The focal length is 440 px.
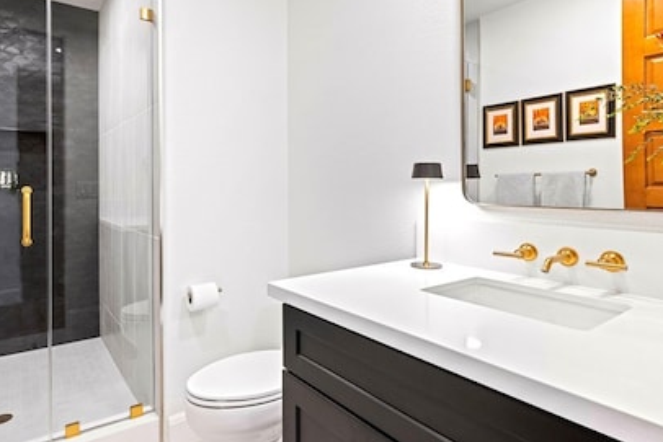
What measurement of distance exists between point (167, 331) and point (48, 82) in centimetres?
133

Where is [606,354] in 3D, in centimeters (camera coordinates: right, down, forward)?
(43, 20, 73)

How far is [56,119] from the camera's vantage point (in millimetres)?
2013

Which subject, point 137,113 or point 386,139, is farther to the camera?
point 137,113

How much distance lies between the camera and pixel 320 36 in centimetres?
203

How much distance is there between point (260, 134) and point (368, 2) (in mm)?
843

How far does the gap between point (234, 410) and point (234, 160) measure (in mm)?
1140

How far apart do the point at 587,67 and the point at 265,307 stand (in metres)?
1.77

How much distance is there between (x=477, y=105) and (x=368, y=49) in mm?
604

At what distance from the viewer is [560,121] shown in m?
1.22

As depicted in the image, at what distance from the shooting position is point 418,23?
1.57 meters

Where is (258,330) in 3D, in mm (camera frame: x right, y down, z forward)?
(-384, 554, 2318)

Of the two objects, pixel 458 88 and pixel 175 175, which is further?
pixel 175 175

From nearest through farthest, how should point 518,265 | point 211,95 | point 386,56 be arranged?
point 518,265 < point 386,56 < point 211,95

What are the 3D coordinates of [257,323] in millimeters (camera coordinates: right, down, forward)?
(-391, 519, 2306)

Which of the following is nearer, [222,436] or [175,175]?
[222,436]

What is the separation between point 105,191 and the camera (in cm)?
218

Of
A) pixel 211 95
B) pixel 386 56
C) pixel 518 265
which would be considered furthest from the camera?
pixel 211 95

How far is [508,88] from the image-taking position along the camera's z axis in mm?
1329

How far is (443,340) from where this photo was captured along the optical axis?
78cm

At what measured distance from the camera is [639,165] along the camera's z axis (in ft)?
3.55

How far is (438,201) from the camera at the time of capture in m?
1.55

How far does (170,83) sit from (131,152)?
1.50 feet
